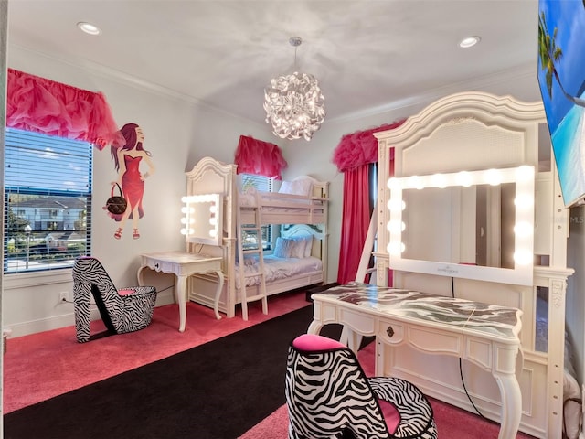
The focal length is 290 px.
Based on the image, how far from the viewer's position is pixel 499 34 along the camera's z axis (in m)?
2.47

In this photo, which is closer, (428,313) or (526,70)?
(428,313)

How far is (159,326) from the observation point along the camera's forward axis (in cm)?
309

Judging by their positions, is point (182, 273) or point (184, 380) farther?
point (182, 273)

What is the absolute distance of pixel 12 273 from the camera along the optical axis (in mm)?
2742

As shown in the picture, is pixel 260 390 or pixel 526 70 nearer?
pixel 260 390

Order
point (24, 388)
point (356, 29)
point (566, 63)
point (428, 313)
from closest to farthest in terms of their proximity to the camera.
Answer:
point (566, 63) < point (428, 313) < point (24, 388) < point (356, 29)

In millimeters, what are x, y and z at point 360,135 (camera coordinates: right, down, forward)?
(974, -1196, 4176)

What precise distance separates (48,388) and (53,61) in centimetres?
295

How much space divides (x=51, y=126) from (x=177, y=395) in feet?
8.80

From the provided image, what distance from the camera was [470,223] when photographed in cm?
190

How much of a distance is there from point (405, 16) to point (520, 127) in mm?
1260

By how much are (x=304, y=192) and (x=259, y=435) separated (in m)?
3.44

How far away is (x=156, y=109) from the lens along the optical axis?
367 centimetres

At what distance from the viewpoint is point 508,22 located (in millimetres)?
2318

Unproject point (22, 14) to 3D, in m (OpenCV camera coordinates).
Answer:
(-2.12, -1.61, 2.29)

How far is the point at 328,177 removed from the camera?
4734 millimetres

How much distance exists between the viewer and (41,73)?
282 centimetres

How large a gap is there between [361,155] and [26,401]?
4.07 meters

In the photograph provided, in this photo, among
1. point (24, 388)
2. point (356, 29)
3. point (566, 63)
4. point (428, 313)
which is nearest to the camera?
point (566, 63)

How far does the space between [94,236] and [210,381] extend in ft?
7.09

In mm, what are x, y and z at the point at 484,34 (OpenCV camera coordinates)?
(1628, -1566, 2471)

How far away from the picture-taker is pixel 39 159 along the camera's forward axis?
114 inches
